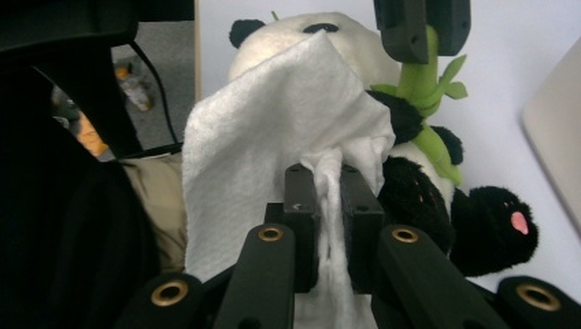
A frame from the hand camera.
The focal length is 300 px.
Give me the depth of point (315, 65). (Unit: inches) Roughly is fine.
4 in
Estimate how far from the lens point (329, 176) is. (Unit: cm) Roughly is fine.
10 cm
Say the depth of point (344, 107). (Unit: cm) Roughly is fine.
10 cm
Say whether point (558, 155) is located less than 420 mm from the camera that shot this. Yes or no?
Yes
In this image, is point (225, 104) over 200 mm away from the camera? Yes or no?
No
